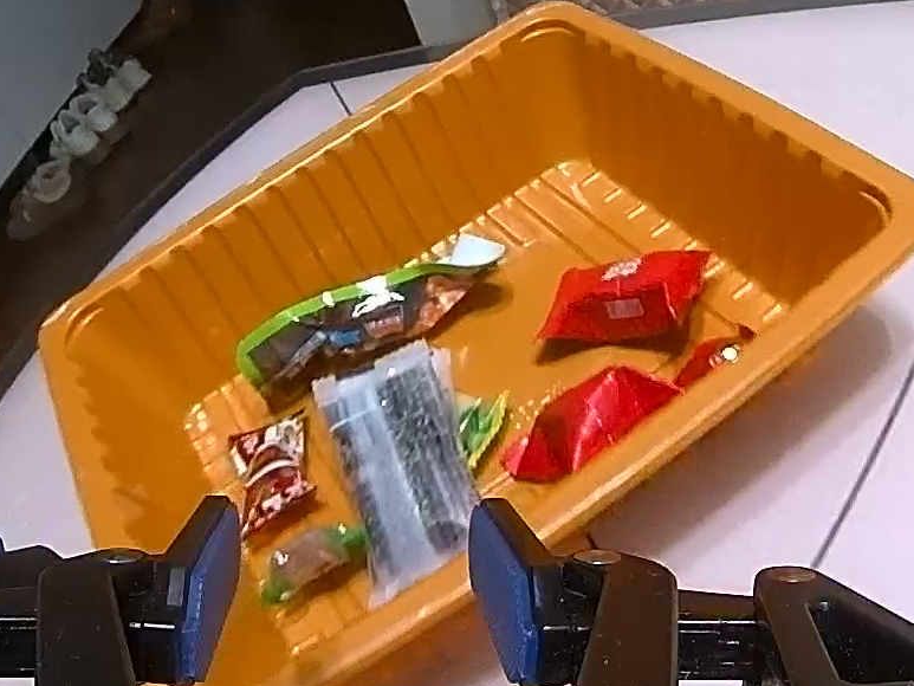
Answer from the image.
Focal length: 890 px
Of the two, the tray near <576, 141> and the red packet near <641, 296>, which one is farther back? The tray lies farther out.
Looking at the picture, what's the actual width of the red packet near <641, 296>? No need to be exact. The red packet near <641, 296>: about 3 centimeters.
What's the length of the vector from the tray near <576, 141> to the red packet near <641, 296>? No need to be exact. I get 12 centimeters.
